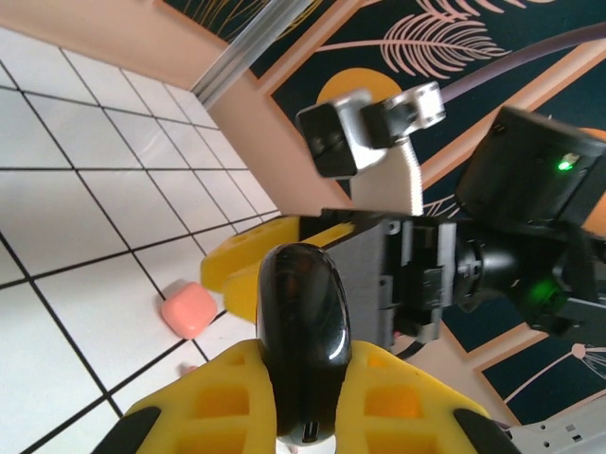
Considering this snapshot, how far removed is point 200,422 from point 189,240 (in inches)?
15.81

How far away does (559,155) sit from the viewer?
7.50 inches

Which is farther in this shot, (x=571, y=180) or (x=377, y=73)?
(x=377, y=73)

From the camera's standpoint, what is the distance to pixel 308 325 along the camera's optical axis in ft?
0.250

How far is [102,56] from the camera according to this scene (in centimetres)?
56.5

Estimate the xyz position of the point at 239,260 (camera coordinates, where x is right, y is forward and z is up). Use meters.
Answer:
(-0.033, 0.198, -0.017)

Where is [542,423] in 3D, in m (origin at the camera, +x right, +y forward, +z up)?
(0.269, 0.414, -0.217)

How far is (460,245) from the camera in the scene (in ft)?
0.706

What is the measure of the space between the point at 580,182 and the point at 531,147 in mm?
37

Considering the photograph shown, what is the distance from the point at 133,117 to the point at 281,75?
362mm

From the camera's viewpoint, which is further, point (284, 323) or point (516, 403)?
point (516, 403)

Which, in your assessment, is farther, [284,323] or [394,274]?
[394,274]

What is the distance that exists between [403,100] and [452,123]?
56.4 cm

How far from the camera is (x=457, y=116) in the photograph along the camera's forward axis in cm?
68.4

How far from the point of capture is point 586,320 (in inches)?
8.78

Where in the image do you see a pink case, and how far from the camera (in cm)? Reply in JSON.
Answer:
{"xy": [187, 308], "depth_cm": 34.3}

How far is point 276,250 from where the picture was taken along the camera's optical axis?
9.3cm

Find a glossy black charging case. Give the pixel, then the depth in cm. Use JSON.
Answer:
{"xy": [303, 331], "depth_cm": 7.6}

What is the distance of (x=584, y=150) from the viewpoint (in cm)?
18.9
